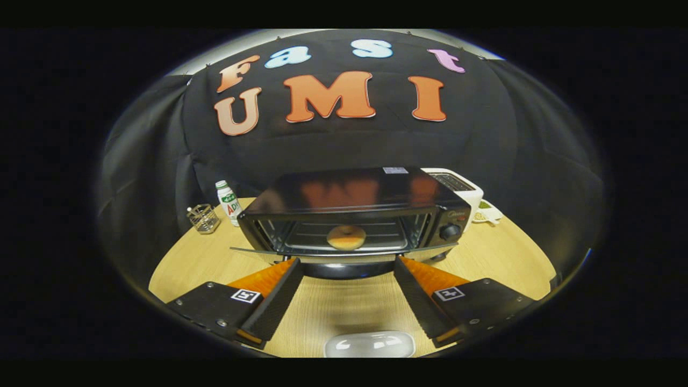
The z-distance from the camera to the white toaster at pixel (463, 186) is 38.5 cm.
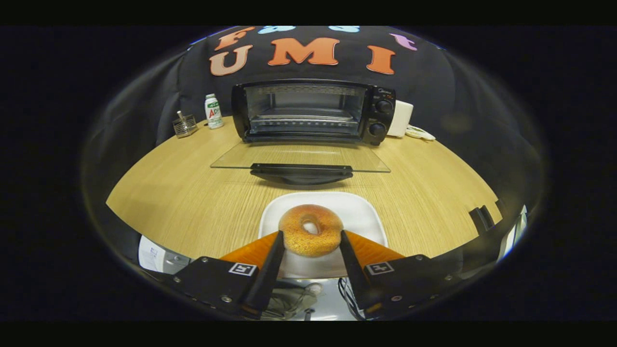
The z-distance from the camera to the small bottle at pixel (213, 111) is 45.5 cm.
